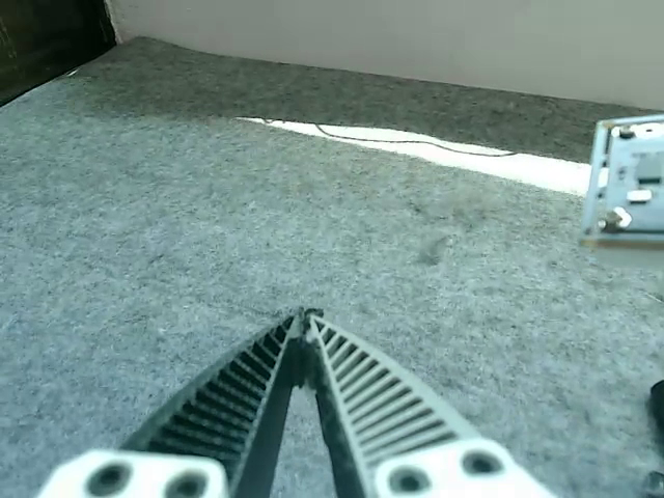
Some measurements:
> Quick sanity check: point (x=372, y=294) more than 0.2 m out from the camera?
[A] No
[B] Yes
[B] Yes
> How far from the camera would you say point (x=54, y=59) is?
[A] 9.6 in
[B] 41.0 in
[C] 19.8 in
[C] 19.8 in
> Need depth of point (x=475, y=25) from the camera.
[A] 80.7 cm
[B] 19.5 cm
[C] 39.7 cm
[C] 39.7 cm
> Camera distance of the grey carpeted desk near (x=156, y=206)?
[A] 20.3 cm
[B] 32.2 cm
[B] 32.2 cm
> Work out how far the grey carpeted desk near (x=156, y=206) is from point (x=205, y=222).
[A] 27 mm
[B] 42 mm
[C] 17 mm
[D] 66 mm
[B] 42 mm
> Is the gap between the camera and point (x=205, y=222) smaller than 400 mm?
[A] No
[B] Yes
[B] Yes
